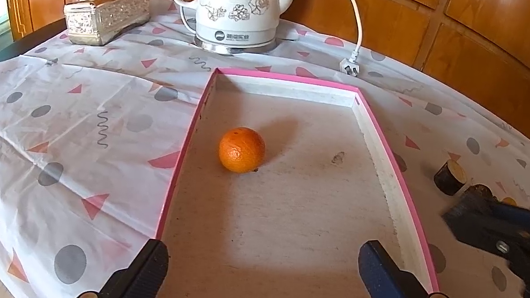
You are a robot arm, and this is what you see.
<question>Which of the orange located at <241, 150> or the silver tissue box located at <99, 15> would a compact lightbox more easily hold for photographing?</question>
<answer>the orange</answer>
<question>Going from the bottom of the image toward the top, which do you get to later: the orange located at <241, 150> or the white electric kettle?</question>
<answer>the white electric kettle</answer>
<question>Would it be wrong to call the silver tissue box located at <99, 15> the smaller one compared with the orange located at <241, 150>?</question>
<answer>yes</answer>
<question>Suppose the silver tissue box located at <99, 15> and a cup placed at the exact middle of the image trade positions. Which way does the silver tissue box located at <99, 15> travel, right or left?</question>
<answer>right</answer>
